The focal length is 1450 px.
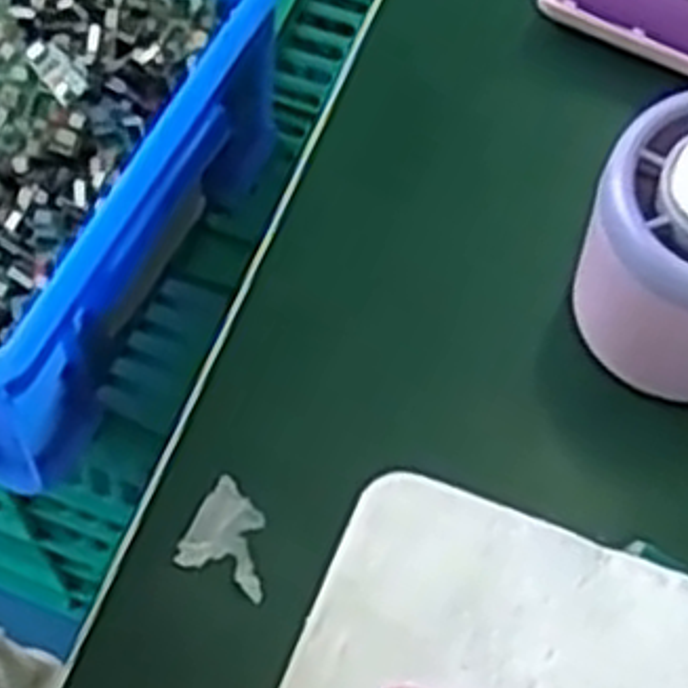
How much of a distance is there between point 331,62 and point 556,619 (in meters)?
0.59

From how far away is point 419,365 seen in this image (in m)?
0.36

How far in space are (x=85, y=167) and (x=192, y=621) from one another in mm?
377

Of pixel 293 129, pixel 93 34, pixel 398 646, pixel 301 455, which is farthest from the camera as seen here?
pixel 293 129

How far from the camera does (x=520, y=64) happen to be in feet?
1.34

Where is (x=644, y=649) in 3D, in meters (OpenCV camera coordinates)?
(0.066, 0.066, 0.311)

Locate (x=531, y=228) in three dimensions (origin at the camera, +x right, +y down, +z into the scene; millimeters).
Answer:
(49, -30, 378)

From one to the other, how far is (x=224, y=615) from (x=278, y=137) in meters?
0.50

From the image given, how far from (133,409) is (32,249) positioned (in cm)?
10.9

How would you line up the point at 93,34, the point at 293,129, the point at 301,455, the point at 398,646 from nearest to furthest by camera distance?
the point at 398,646, the point at 301,455, the point at 93,34, the point at 293,129

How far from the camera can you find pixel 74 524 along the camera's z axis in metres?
0.85

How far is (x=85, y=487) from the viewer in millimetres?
824

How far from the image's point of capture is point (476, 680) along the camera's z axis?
12.13 inches

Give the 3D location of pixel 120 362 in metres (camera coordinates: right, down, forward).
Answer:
(-0.114, 0.010, 0.740)

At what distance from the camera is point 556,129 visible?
1.301 feet

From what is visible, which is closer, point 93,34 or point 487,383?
point 487,383

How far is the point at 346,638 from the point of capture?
314 millimetres

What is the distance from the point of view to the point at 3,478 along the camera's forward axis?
69.1 cm

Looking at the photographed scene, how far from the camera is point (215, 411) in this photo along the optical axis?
1.155 feet

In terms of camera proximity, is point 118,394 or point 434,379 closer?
point 434,379

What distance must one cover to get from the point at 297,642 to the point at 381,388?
70 millimetres

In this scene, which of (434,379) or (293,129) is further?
(293,129)
